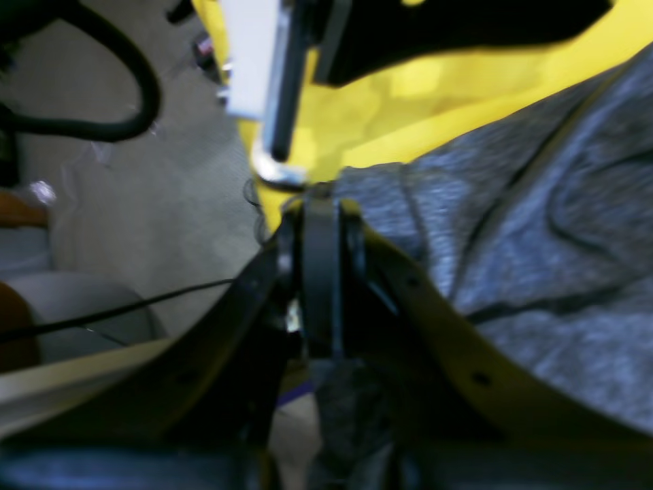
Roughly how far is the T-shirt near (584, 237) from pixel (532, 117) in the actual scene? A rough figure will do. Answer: It comes to 0.05 m.
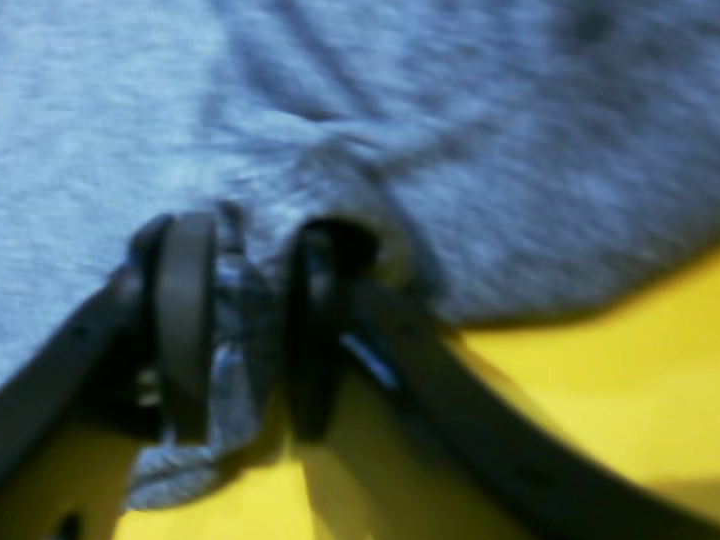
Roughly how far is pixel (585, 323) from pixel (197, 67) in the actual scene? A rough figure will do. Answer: It comes to 0.12 m.
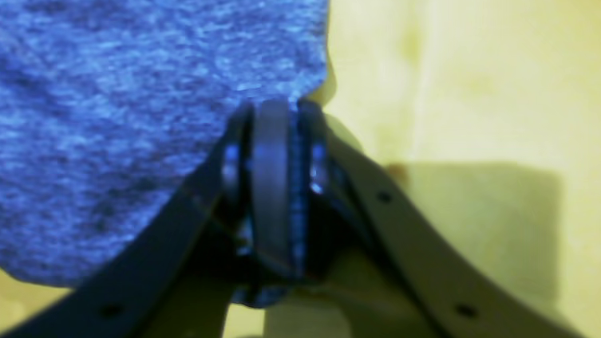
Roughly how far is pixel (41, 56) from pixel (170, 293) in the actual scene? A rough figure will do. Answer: It comes to 0.10 m.
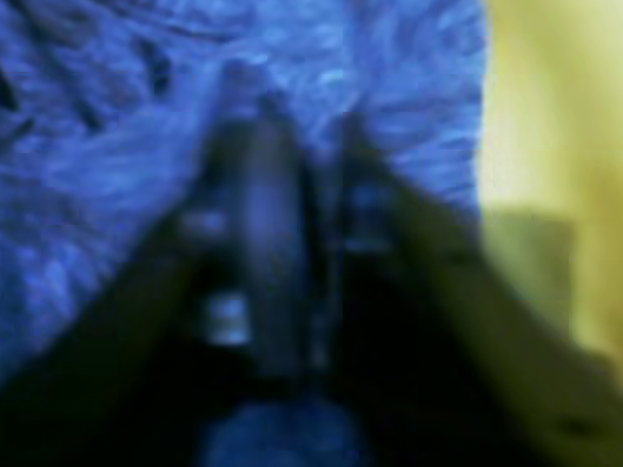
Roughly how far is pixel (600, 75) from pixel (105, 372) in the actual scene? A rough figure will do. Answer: It comes to 0.09 m.
